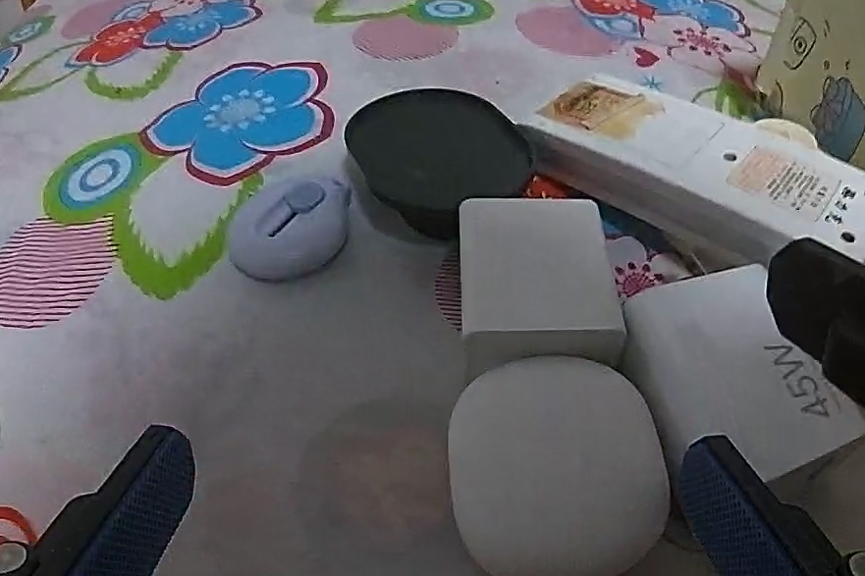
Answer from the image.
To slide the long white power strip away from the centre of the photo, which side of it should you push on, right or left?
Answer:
Left
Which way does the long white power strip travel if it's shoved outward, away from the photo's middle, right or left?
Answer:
Right
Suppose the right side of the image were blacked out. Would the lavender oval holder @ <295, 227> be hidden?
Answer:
No
